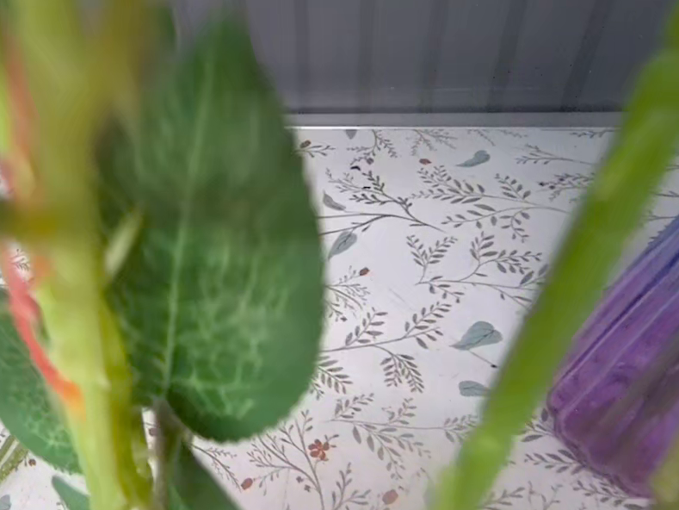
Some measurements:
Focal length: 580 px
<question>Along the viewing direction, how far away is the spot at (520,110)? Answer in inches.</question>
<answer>about 24.5 in</answer>
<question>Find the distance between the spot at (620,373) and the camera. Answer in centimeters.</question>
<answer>about 34.7 cm</answer>
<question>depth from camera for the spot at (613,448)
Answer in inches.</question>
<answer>about 14.2 in</answer>
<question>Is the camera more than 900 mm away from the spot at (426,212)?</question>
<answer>no</answer>
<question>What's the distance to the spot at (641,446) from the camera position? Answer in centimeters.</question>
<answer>about 35.4 cm</answer>
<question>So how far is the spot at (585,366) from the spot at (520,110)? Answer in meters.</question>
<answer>about 0.312 m</answer>
